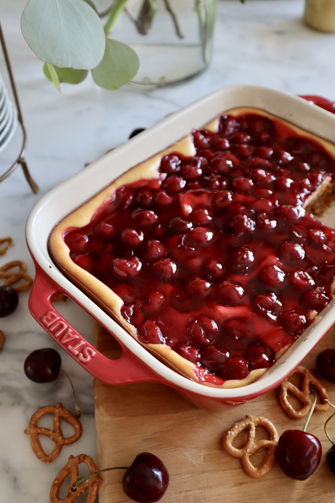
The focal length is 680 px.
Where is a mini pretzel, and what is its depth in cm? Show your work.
Position in the image: (252, 444)
Edge pixels: (245, 416), (260, 476)
Size in the image = sqrt((260 - 245)**2 + (476 - 416)**2) = 62 px
True size ~ 3.8 cm
Depth = focal length * true size / size in the image = 680 * 3.8 / 62 = 41.7 cm
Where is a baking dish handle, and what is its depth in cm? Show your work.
Position in the image: (79, 343)
Edge pixels: (30, 293), (157, 381)
Size in the image = sqrt((157 - 30)**2 + (381 - 293)**2) = 155 px
True size ~ 9.2 cm
Depth = focal length * true size / size in the image = 680 * 9.2 / 155 = 40.4 cm
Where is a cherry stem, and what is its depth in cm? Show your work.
Position in the image: (93, 473)
Edge pixels: (72, 485), (128, 466)
Size in the image = sqrt((128 - 72)**2 + (485 - 466)**2) = 59 px
True size ~ 3.5 cm
Depth = focal length * true size / size in the image = 680 * 3.5 / 59 = 40.3 cm
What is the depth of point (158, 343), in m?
0.418
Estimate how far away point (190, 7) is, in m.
0.583
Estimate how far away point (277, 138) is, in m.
0.543
